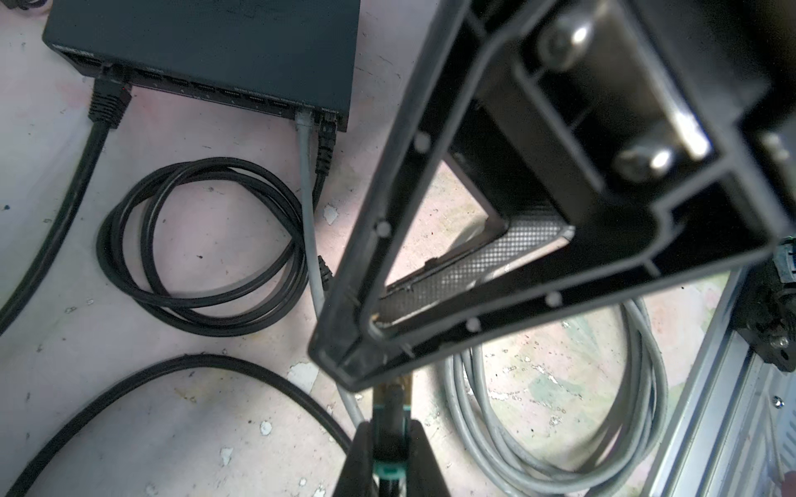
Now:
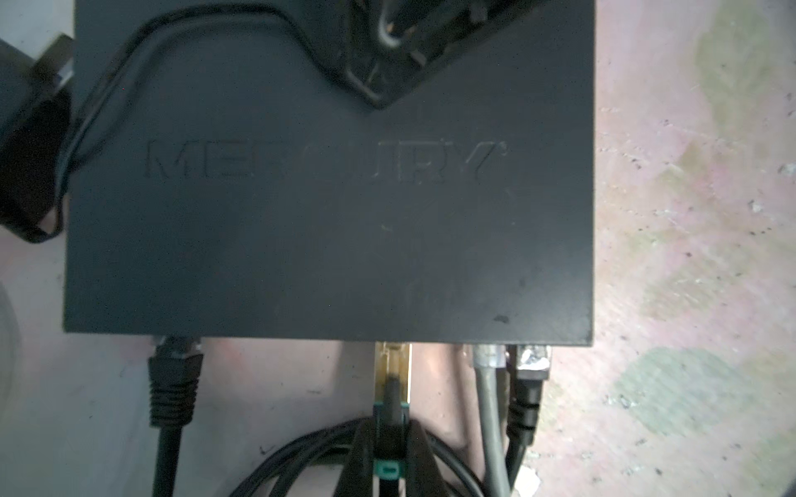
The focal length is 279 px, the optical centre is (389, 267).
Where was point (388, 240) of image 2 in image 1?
[255, 45]
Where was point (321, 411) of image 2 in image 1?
[209, 156]
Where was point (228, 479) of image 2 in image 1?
[135, 185]
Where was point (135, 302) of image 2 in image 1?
[99, 40]
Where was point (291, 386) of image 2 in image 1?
[190, 139]
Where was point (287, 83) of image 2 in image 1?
out of view
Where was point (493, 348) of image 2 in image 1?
[308, 118]
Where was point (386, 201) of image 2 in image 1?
[256, 28]
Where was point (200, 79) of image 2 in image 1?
out of view
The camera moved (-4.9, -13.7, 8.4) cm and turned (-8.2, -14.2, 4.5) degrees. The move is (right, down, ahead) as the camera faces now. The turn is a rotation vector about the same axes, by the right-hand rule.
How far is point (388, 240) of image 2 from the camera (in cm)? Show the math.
Same point in image 1: (255, 45)
Lens distortion: small, but non-square pixels can throw off triangulation
Depth ~ 8.1 cm
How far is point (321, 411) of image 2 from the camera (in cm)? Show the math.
Same point in image 1: (209, 156)
Lens distortion: small, but non-square pixels can throw off triangulation
Depth ~ 10.7 cm
